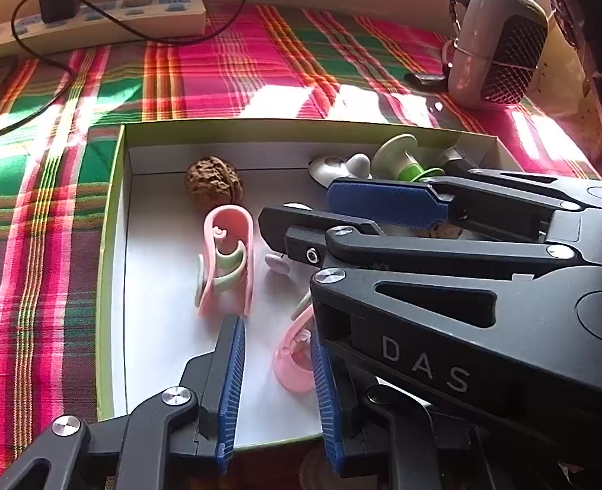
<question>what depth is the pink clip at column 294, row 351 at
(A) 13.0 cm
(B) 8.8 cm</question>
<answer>A</answer>
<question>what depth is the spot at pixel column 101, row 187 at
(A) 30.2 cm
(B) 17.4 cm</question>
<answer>B</answer>
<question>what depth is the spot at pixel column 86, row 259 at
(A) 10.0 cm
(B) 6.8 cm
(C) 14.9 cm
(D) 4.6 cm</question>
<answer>C</answer>
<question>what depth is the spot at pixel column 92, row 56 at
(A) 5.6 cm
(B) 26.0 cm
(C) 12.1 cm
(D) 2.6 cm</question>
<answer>B</answer>
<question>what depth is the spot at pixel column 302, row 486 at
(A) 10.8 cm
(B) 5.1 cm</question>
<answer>A</answer>
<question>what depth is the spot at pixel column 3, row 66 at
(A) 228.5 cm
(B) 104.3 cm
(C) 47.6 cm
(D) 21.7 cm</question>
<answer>D</answer>
